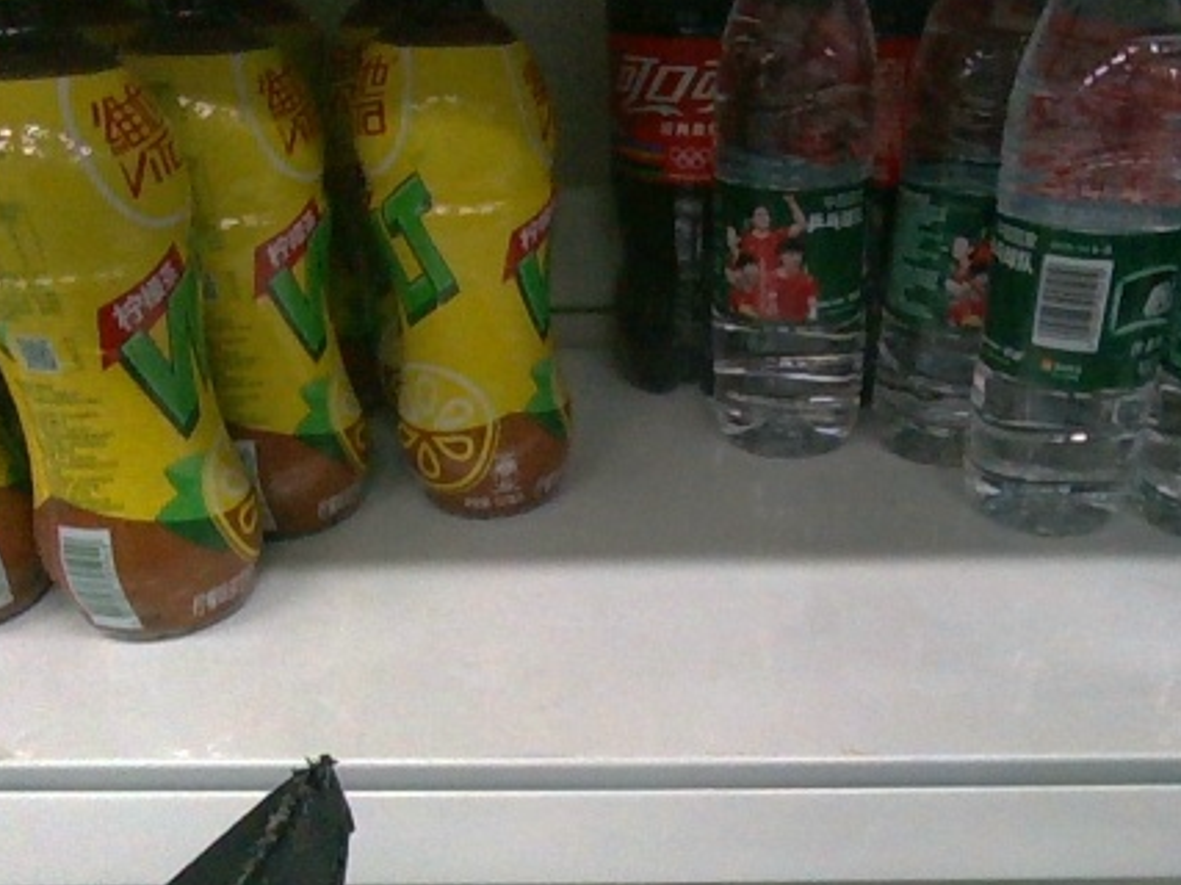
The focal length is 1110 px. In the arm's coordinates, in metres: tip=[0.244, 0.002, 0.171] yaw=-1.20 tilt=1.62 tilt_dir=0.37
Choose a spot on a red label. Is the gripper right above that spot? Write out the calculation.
Red label: at (667, 150)
Going straight down, the gripper lands: below the image
Offset right in the image ≈ -0.017 m
Offset up in the image ≈ 0.421 m
Image right, in the arm's axes = (cos(yaw), sin(yaw)) = (cos(-1.20), sin(-1.20)) = (0.362, -0.932)
Image up, in the arm's axes = (-sin(yaw), cos(yaw)) = (0.932, 0.362)
Move = offset right × image right + offset up × image up = -0.017 × (0.362, -0.932) + 0.421 × (0.932, 0.362) = (0.386, 0.168) m
New position = tip + move = (0.244, 0.002) + (0.386, 0.168) = (0.630, 0.170) m
Length of the move = √(0.386² + 0.168²) = 0.421 m
Lined up (within 0.02 m)? 0.421 ≥ 0.02, so no
